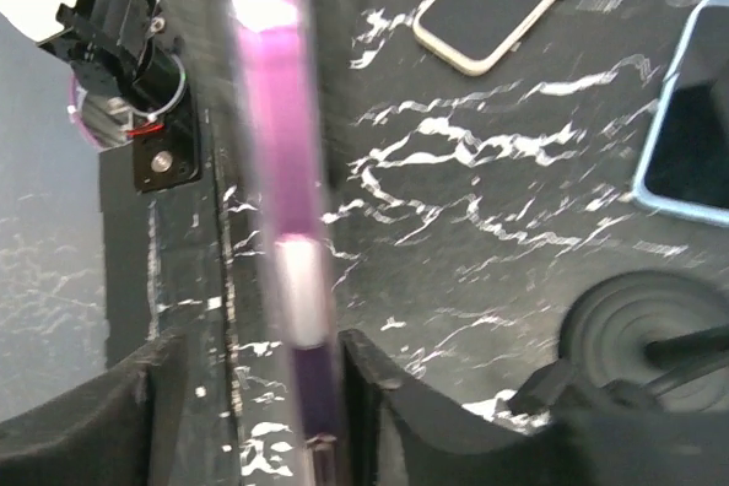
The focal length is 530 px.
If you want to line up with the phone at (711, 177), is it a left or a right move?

right

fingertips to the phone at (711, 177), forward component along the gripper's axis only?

about 18.2 cm

